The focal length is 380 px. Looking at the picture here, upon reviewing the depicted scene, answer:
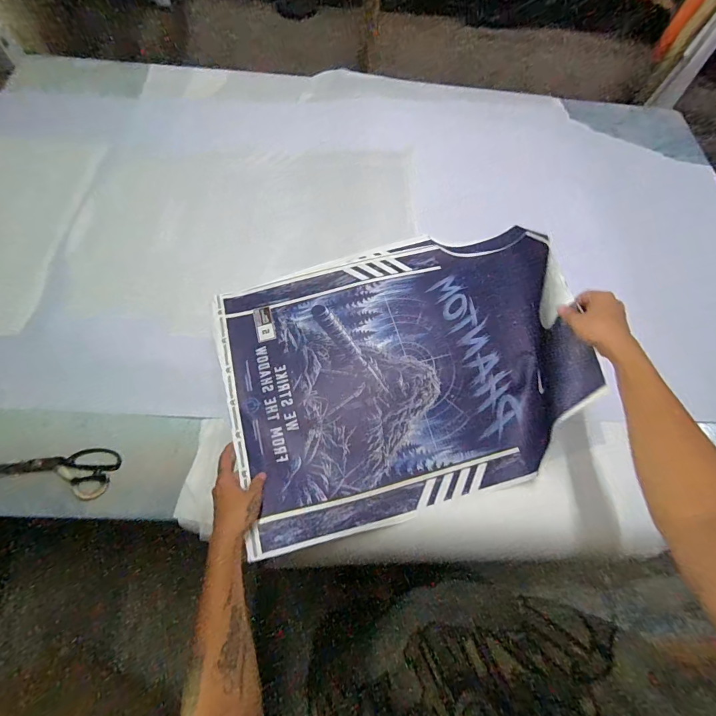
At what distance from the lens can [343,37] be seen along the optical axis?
4.739ft

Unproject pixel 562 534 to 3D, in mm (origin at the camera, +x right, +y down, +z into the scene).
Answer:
(346, 299, 643)

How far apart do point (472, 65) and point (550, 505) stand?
165.2cm

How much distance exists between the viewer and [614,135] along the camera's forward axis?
44.78 inches

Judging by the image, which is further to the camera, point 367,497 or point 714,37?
point 714,37

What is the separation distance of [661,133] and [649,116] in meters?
0.066

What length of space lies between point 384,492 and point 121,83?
4.555 feet

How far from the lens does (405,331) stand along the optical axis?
2.474 feet

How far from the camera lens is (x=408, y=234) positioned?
888 mm

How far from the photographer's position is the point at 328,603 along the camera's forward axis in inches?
21.51

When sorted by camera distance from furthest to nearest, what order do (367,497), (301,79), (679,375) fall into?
(301,79) → (679,375) → (367,497)

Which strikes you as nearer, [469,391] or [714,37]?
[469,391]

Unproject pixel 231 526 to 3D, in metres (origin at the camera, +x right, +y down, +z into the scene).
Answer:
(-0.168, 0.223, 0.504)

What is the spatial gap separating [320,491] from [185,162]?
0.940 m

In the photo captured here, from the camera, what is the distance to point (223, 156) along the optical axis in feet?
3.332

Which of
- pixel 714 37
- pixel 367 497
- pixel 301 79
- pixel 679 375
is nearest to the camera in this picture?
pixel 367 497

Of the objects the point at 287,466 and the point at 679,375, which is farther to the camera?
the point at 679,375

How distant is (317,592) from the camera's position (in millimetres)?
546

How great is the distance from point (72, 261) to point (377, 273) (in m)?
0.712

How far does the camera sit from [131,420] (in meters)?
0.691

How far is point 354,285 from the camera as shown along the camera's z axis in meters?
0.798

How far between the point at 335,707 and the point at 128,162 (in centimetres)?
127.8

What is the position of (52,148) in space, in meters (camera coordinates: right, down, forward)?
(-0.846, -0.580, 1.050)
